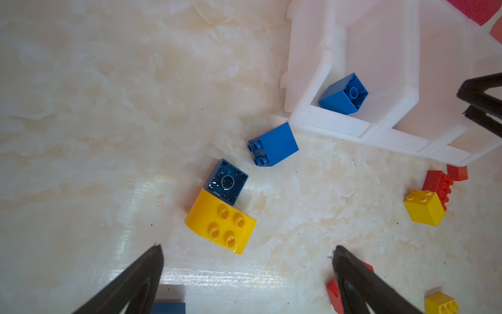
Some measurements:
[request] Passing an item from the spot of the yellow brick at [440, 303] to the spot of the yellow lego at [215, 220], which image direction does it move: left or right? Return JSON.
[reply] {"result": "left"}
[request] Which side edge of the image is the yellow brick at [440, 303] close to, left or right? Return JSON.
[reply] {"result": "right"}
